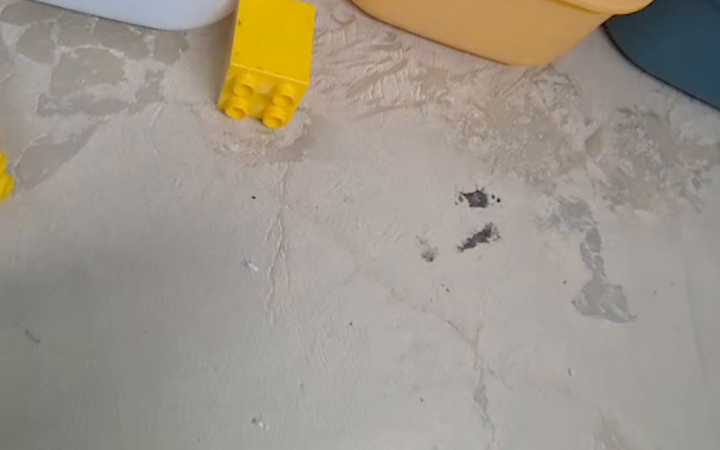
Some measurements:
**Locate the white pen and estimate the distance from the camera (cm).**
No white pen in view, so I can't say.

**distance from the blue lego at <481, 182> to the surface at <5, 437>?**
I can't spot any blue lego.

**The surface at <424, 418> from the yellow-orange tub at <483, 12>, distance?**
16.5 cm

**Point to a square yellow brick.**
<267, 53>

